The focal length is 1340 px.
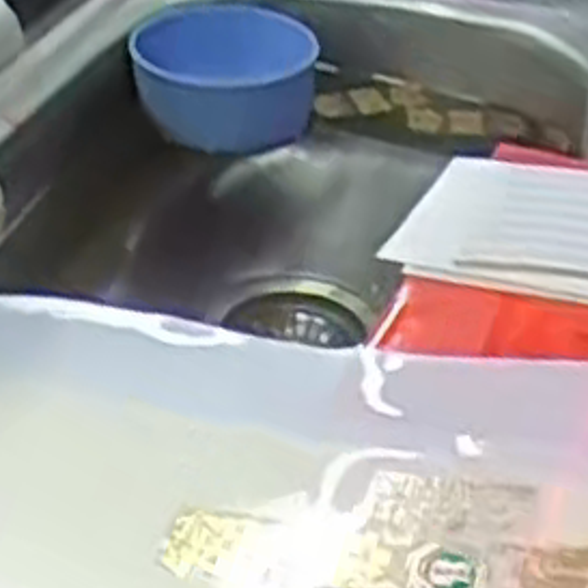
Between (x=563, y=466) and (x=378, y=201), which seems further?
(x=378, y=201)

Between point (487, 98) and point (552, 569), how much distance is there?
1.526 feet

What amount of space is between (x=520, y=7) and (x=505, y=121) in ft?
0.247

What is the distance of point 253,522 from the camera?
458 millimetres

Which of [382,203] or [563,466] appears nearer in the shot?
[563,466]

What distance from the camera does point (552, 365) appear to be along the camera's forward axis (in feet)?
1.749

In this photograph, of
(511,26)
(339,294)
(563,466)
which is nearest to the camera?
(563,466)

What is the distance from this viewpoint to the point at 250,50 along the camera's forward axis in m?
0.823

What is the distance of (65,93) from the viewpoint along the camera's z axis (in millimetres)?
816

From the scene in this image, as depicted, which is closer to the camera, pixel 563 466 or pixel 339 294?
pixel 563 466

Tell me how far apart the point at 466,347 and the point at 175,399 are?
0.120m

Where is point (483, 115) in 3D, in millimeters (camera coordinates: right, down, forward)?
(119, -113, 837)

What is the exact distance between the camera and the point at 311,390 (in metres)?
0.522

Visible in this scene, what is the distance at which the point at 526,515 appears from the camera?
456 millimetres

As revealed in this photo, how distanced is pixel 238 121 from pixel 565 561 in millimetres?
475

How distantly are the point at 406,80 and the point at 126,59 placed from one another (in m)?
0.179

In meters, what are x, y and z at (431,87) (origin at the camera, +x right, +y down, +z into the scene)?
(0.089, -0.133, 0.858)

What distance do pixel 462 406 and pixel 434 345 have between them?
43mm

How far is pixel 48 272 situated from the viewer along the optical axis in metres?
0.858

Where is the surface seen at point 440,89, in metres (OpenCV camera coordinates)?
(0.094, -0.131, 0.857)

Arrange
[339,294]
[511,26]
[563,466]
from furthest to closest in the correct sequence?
1. [511,26]
2. [339,294]
3. [563,466]

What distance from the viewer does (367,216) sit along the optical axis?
0.883m

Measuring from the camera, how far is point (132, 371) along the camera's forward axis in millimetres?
538
